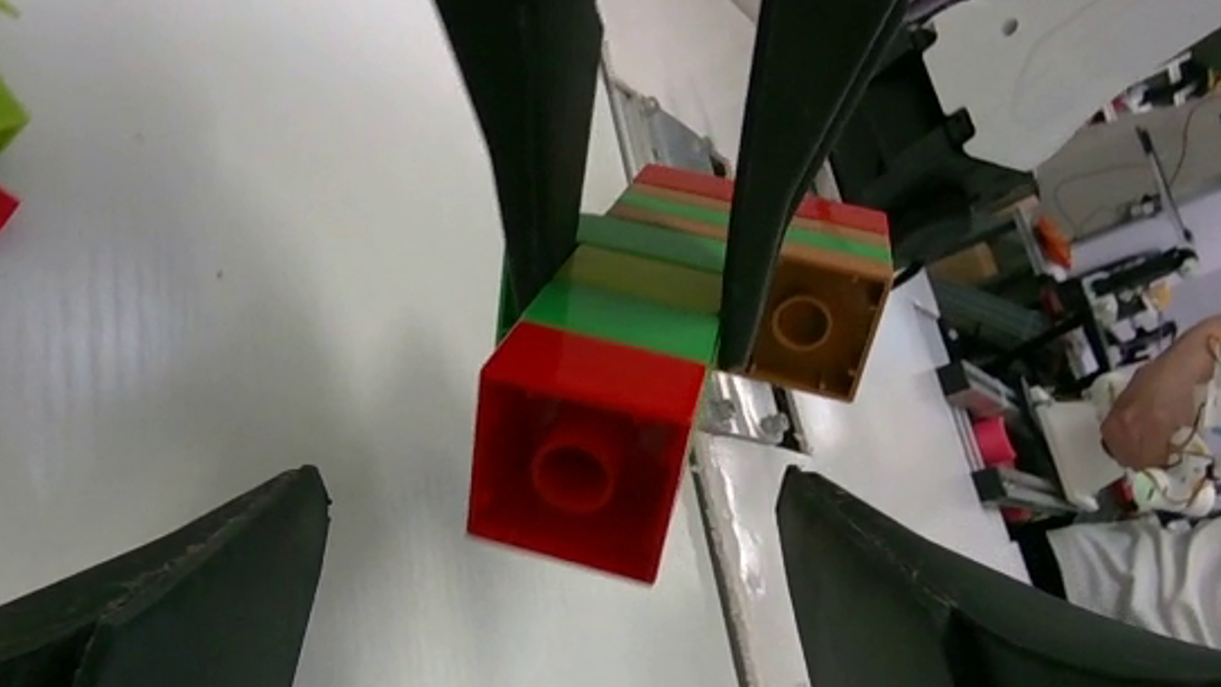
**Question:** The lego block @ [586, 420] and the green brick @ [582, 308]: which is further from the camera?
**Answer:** green brick

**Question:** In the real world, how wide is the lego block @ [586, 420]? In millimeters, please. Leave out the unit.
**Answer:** 32

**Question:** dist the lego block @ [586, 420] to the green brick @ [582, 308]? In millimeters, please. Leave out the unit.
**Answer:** 28

